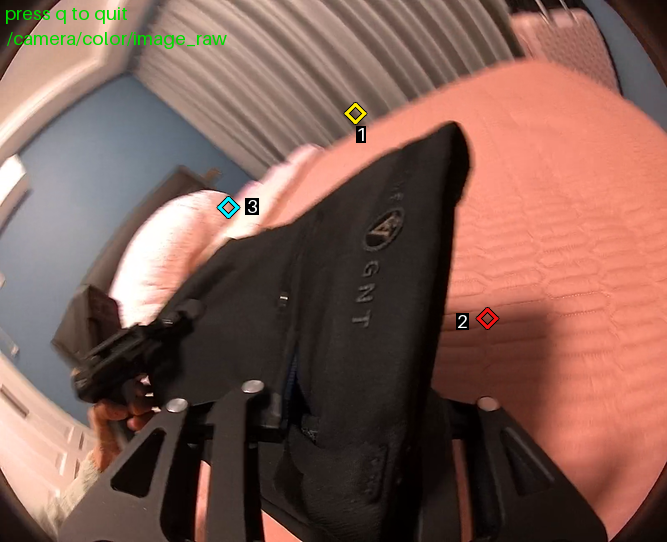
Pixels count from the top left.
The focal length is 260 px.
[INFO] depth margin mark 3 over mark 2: 0.951 metres
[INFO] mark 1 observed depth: 1.301 metres
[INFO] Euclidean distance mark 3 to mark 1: 0.895 metres
